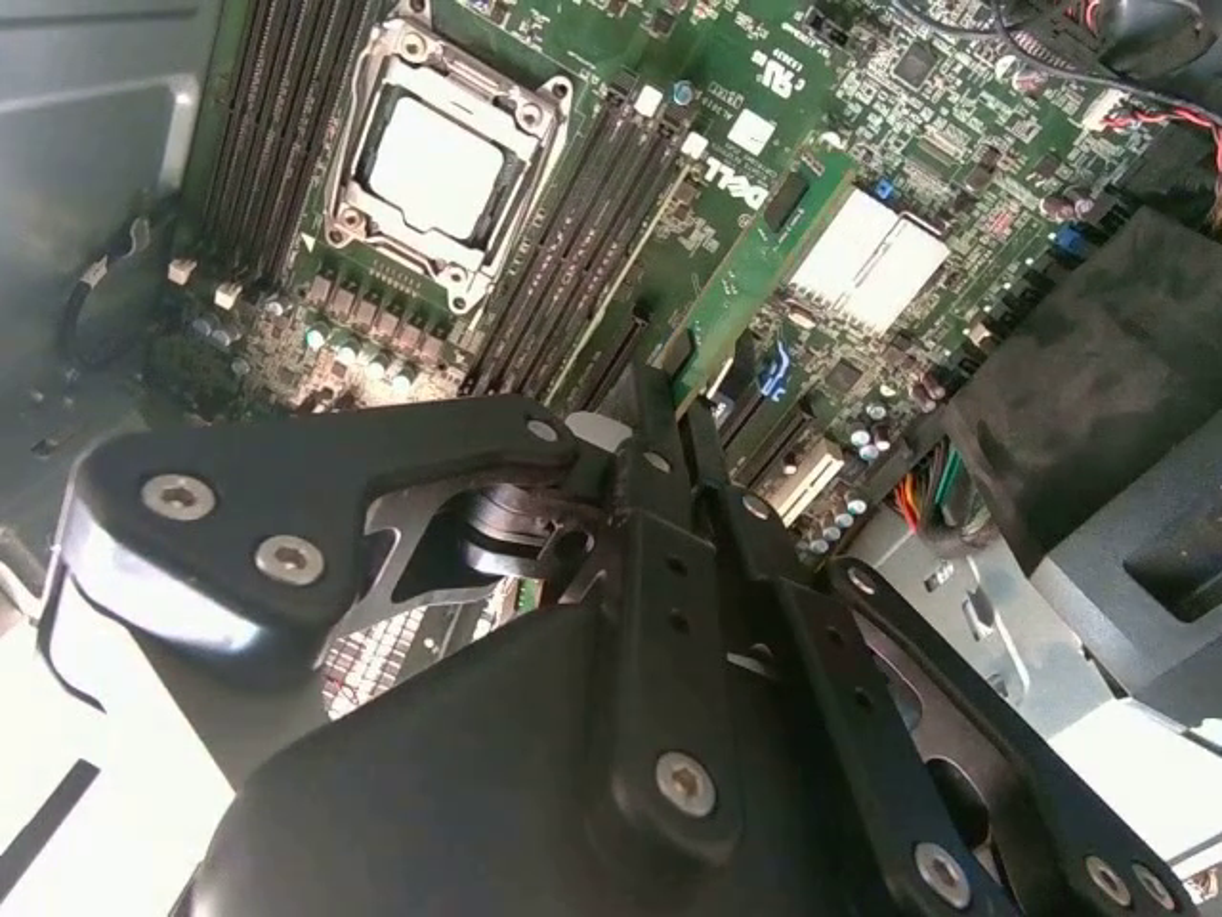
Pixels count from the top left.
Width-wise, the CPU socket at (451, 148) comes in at 3.0 inches.
